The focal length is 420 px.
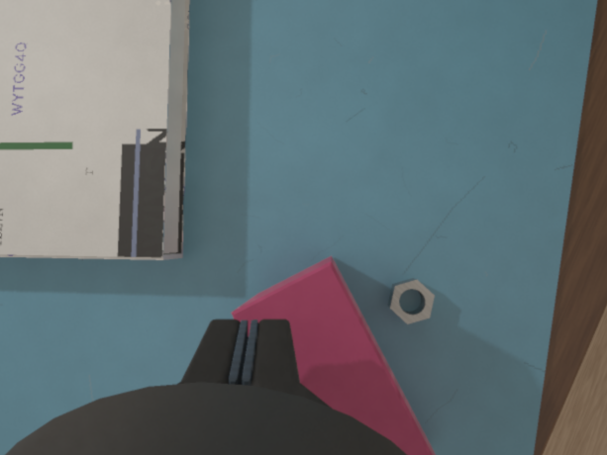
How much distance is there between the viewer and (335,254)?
18.6cm

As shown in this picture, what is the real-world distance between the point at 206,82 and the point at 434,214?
119mm

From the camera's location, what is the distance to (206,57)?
0.193 metres

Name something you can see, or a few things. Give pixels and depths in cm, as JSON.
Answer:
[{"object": "block", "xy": [342, 356], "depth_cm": 13.3}, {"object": "nut", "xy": [423, 307], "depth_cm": 17.6}, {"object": "book", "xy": [59, 100], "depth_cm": 17.3}]

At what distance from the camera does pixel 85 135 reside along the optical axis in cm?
17.2

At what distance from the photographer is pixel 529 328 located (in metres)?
0.180

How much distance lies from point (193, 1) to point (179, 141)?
0.068 meters

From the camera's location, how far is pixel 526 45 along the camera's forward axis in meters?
0.183

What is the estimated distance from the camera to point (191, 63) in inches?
7.61

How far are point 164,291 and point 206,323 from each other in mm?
24

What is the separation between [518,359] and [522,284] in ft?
0.101

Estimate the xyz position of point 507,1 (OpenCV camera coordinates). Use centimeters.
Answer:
(8.9, -9.9, 18.5)

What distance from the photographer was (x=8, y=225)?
172mm

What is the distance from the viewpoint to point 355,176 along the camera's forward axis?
0.612ft

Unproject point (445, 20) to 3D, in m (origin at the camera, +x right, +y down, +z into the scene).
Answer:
(0.062, -0.092, 0.186)
